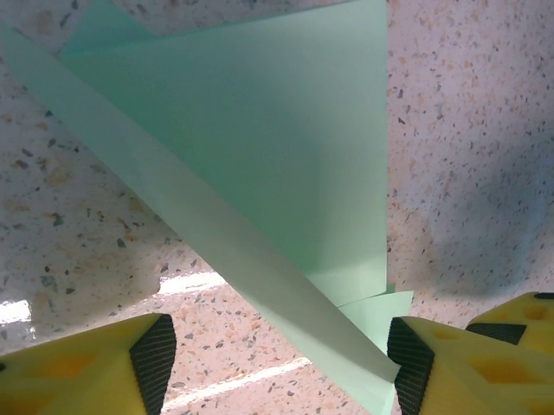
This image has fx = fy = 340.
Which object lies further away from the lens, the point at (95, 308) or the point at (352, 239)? the point at (352, 239)
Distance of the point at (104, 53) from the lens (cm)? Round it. 8 cm
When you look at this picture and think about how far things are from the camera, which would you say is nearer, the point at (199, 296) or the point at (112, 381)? the point at (112, 381)
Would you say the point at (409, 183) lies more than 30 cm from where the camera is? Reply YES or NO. NO
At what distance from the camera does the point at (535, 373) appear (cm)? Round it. 6 cm
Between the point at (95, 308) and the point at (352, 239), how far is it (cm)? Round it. 9 cm
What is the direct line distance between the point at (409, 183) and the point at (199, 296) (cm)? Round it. 9 cm
